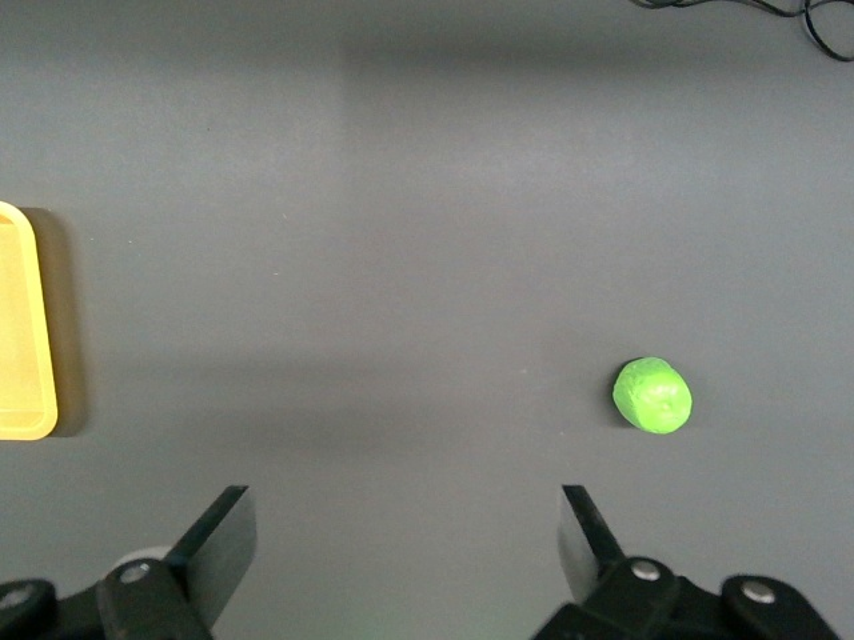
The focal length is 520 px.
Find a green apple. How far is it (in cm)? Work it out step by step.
Pixel: (650, 392)
Edge pixels: (624, 368), (681, 425)
Size in pixels = sqrt((681 - 624)^2 + (425 - 368)^2) = 81 px
Physical size ≈ 7.9 cm
Distance = focal length * physical size / size in pixels = 520 * 7.9 / 81 = 50.7 cm
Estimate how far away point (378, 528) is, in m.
0.618
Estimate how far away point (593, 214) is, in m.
0.543
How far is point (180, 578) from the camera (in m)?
0.112
